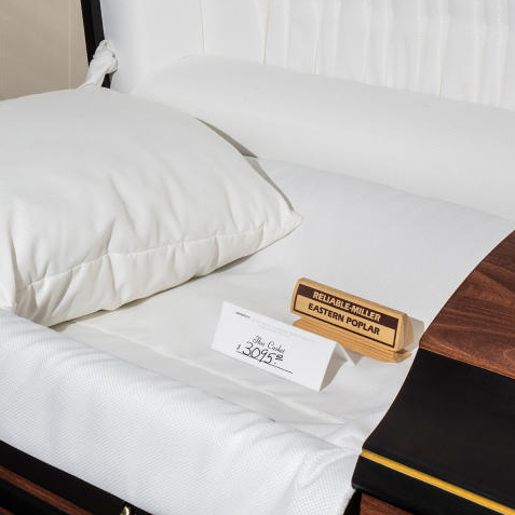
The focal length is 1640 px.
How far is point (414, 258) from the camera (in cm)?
151.4
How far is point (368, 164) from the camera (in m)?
1.638
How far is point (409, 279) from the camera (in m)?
1.509
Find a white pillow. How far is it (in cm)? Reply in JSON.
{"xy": [44, 201], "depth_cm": 144.4}
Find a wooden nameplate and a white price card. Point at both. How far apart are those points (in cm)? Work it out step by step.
Wooden nameplate: pixel (352, 321), depth ≈ 143.2 cm
White price card: pixel (273, 346), depth ≈ 141.8 cm
Gap in the image plane ≈ 7.4 cm
Depth gap = 143.2 - 141.8 = 1.4 cm
Total distance = sqrt(gap in the image plane^2 + depth gap^2) = sqrt(7.4^2 + 1.4^2) = 7.5 cm
